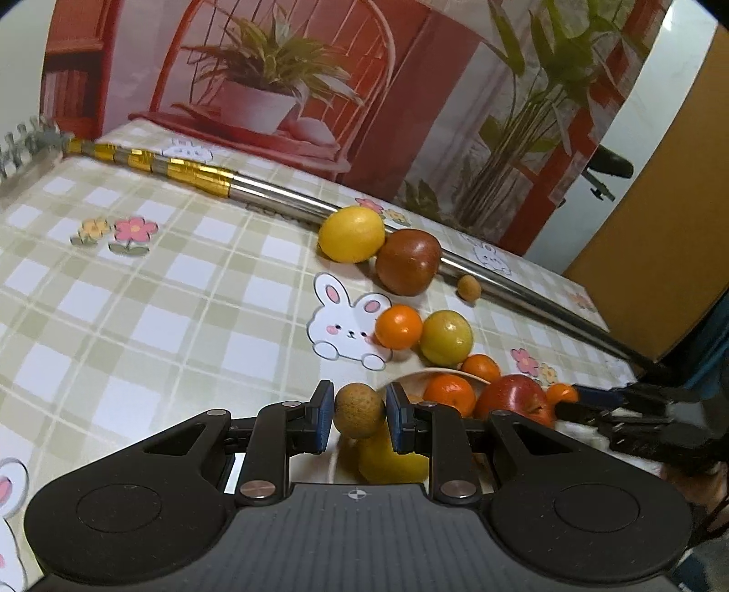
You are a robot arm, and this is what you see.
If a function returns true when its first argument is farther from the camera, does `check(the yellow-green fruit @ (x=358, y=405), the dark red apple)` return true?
no
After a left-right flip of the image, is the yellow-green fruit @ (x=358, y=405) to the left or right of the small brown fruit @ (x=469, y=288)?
right
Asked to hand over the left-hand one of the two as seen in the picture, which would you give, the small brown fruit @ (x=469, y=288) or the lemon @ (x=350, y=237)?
the lemon
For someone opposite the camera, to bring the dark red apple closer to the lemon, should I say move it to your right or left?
right
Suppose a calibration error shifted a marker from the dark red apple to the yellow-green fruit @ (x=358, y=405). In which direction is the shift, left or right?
left
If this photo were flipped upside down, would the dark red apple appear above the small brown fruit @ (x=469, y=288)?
yes
